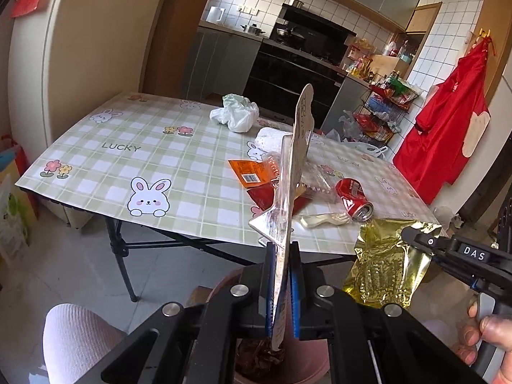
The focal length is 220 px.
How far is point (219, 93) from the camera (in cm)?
212.9
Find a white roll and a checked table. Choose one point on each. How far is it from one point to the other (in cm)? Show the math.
White roll: at (268, 137), depth ~ 50.4 cm
Checked table: at (156, 167), depth ~ 37.5 cm
Difference across the image ~ 22.3 cm
Depth difference = 50.4 - 37.5 = 12.9 cm
Total distance = sqrt(difference across the image**2 + depth difference**2) = sqrt(22.3**2 + 12.9**2) = 25.8 cm
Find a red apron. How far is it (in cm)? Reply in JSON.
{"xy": [448, 124], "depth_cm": 81.3}
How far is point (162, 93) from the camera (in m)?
0.878
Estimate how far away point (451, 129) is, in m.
0.816
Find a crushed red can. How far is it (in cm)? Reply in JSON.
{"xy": [354, 196], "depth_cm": 49.2}
